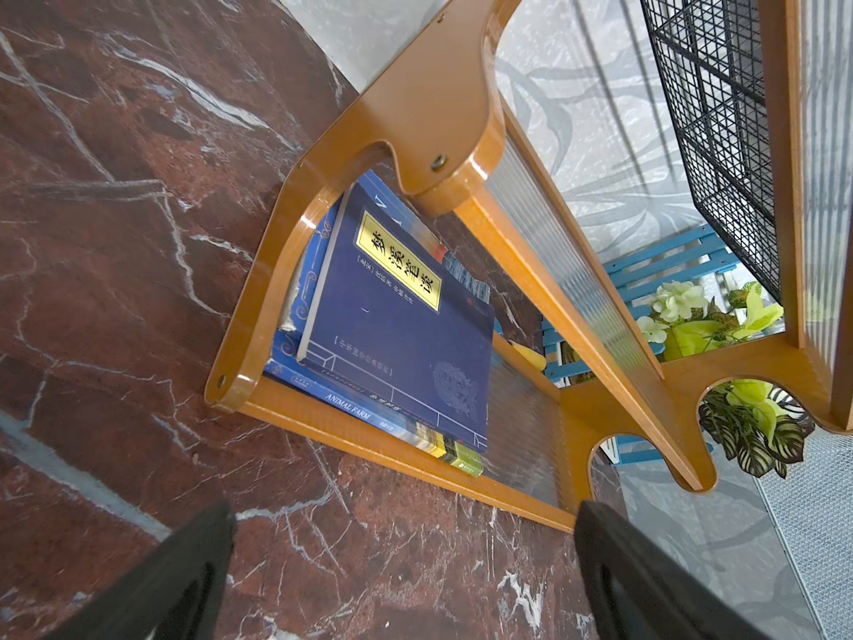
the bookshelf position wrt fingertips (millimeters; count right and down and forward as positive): 10, -90, 101
